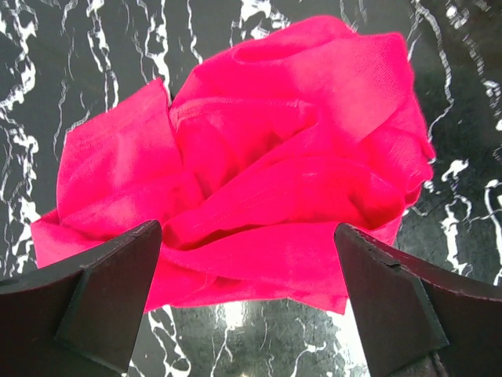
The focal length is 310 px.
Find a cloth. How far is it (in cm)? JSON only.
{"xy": [234, 192], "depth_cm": 20.4}
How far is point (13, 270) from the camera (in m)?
0.31
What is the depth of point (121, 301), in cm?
10.5
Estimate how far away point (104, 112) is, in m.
0.30
